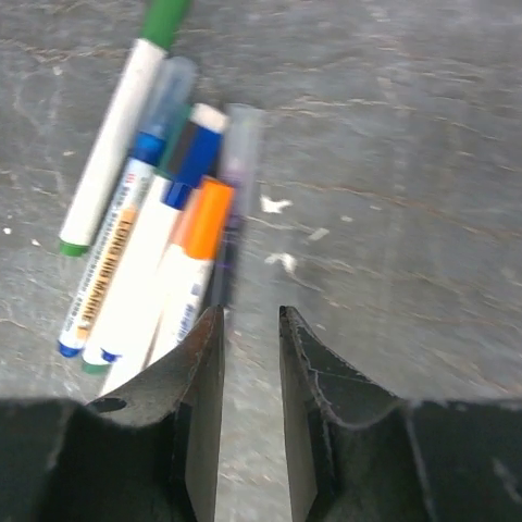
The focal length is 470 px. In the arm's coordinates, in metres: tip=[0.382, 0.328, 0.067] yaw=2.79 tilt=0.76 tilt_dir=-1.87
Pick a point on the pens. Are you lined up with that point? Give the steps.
Pens: pixel (147, 250)
Spot straight below the gripper: (260, 284)
Error right in the image ≈ -0.044 m
Error up in the image ≈ 0.016 m
Image right, in the arm's axes = (cos(yaw), sin(yaw)) = (cos(2.79), sin(2.79)) = (-0.939, 0.344)
Image up, in the arm's axes = (-sin(yaw), cos(yaw)) = (-0.344, -0.939)
Move = error right · image right + error up · image up = -0.044 · (-0.939, 0.344) + 0.016 · (-0.344, -0.939) = (0.036, -0.030) m
New position = tip + move = (0.382, 0.328) + (0.036, -0.030) = (0.418, 0.298) m
Length of the move = √(0.036² + (-0.030)²) = 0.047 m
Lined up (within 0.02 m)? 0.047 ≥ 0.02, so no
